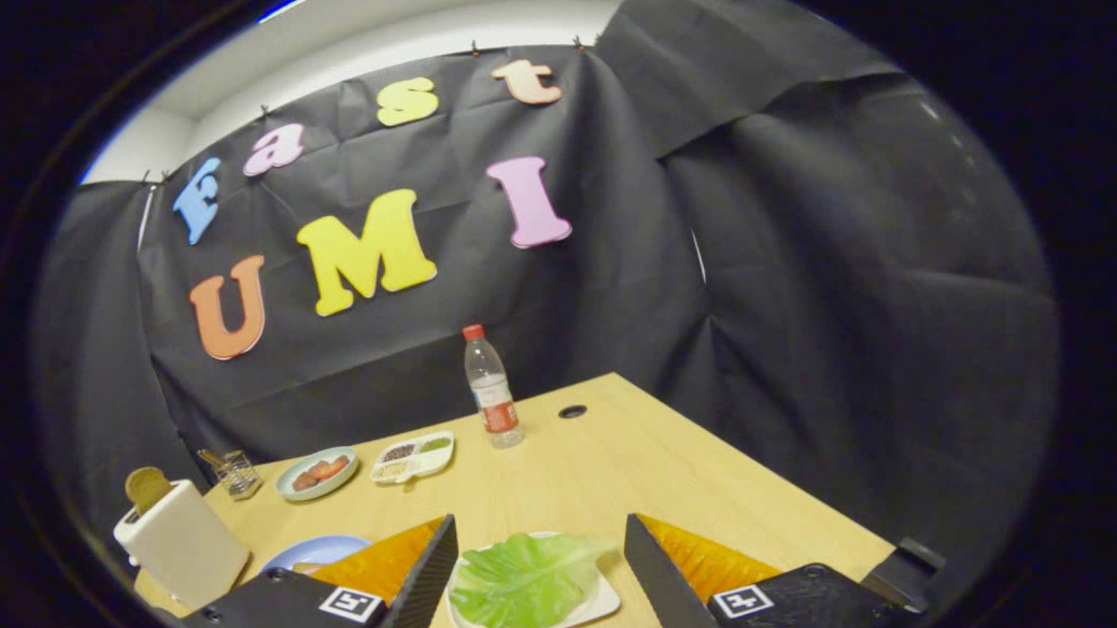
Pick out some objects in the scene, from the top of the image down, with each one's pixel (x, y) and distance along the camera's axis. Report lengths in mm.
- pink foam letter: [537, 224]; 891 mm
- yellow foam letter: [389, 236]; 816 mm
- plastic bottle: [485, 373]; 561 mm
- white divided dish: [404, 460]; 574 mm
- blue plate: [323, 550]; 311 mm

